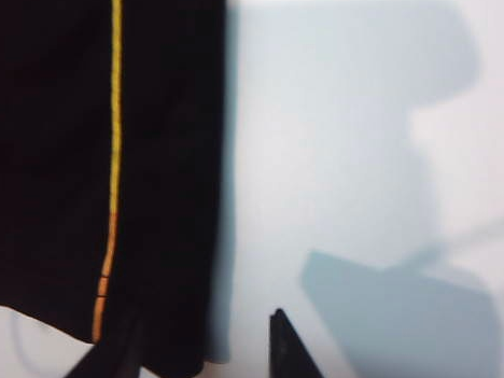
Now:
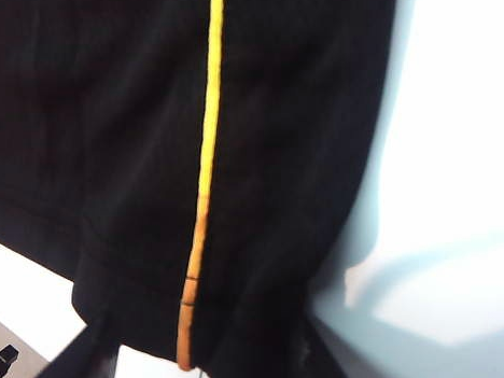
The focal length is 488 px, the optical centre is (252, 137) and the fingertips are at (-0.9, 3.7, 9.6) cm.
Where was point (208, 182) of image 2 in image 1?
[116, 203]
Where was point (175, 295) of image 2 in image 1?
[87, 292]
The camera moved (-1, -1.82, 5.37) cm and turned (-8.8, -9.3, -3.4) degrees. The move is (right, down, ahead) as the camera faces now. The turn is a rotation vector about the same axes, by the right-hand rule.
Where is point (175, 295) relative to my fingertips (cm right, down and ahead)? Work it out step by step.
Match in image 1: (87, 292)
Lens distortion: small
Without the rotation = (87, 292) rotated by (8.8, 9.3, 3.4) degrees = (169, 201)
Disparity in y = 201 - 295 = -94 px
Pixels from centre = 201 - 137 = 64 px
Depth = (focal length · move down - pixels from centre · move ahead) / disparity = (488 · (-1.82) - 64 · 5.37) / (-94) = (-888.16 - 343.68) / (-94) = -1231.84 / (-94) = 13.1 cm
Right of the camera = (x - centre x) · depth / focal length = (175 - 252) · 13.1 / 488 = -2.1 cm
Down from the camera = (y - centre y) · depth / focal length = (295 - 137) · 13.1 / 488 = 4.2 cm
Offset = (right, down, depth) - fingertips = (-2.1, 4.2, 13.1) - (-0.9, 3.7, 9.6) = (-1.2, 0.5, 3.5) cm
Between the fingers? no
